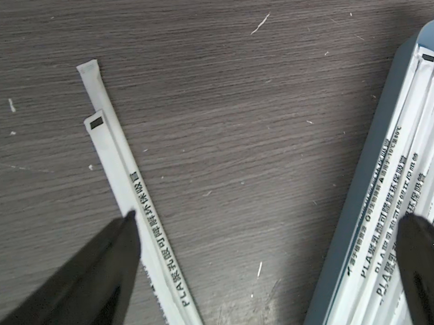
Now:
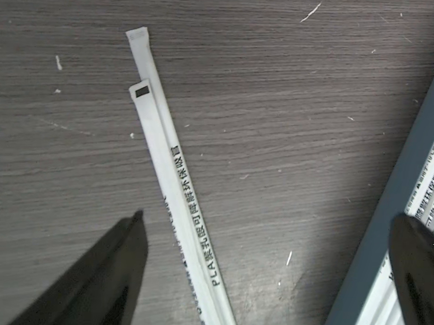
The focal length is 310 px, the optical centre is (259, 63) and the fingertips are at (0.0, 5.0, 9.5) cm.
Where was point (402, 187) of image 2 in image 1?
[366, 184]
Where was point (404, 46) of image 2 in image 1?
[357, 44]
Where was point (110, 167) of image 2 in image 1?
[71, 201]
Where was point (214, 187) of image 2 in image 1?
[178, 207]
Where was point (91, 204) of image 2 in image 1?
[54, 241]
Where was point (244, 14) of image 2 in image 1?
[193, 34]
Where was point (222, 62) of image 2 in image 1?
[176, 83]
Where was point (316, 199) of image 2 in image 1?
[282, 206]
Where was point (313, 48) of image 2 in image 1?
[266, 58]
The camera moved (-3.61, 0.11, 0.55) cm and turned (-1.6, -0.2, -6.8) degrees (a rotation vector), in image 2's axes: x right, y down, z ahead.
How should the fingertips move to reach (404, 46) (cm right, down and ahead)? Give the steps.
Same point in image 1: (357, 44)
Lens distortion: small
With the camera's turn undone = (357, 44) rotated by (1.6, 0.2, 6.8) degrees = (360, 47)
Shift in x = 360 - 404 = -44 px
Pixels from centre = 360 - 259 = 101 px
Depth = (focal length * move right - pixels from centre * move ahead) / shift = (310 * (-3.61) - 101 * 0.55) / (-44) = (-1119.1 - 55.55) / (-44) = -1174.65 / (-44) = 26.7 cm
Right of the camera: about 12.5 cm
Down from the camera: about -1.3 cm
Offset = (right, down, depth) - fingertips = (12.5, -1.3, 26.7) - (0.0, 5.0, 9.5) = (12.5, -6.3, 17.2) cm
If I closed now, would that point be between the fingertips? no
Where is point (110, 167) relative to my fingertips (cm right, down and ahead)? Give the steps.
Same point in image 1: (71, 201)
Lens distortion: small
With the camera's turn undone = (71, 201) rotated by (1.6, 0.2, 6.8) degrees = (60, 168)
Shift in x = 60 - 110 = -50 px
Pixels from centre = 60 - 259 = -199 px
Depth = (focal length * move right - pixels from centre * move ahead) / shift = (310 * (-3.61) - (-199) * 0.55) / (-50) = (-1119.1 - (-109.45)) / (-50) = -1009.65 / (-50) = 20.2 cm
Right of the camera: about -9.8 cm
Down from the camera: about 6.4 cm
Offset = (right, down, depth) - fingertips = (-9.8, 6.4, 20.2) - (0.0, 5.0, 9.5) = (-9.8, 1.4, 10.7) cm
If I closed now, would that point be between the fingertips? no
